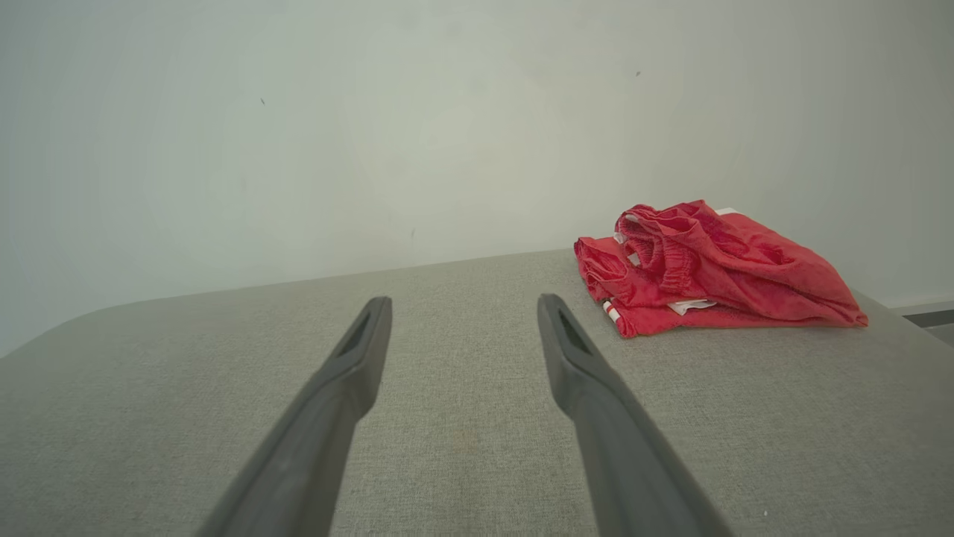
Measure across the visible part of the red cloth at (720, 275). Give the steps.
True span ≈ 9.0 cm
Edge pixels: (717, 215), (723, 326)
Span in pixels = sqrt((723 - 717)^2 + (326 - 215)^2) = 111 px
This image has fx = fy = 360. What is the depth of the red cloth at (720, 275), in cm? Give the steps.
Distance from the camera = focal length * true span / span in pixels = 360 * 9.0 / 111 = 29.2 cm
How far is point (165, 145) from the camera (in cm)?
59.1
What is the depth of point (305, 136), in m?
0.581
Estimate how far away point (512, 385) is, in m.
0.267
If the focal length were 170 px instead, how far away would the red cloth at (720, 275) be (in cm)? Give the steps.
Distance from the camera = focal length * true span / span in pixels = 170 * 9.0 / 111 = 13.8 cm
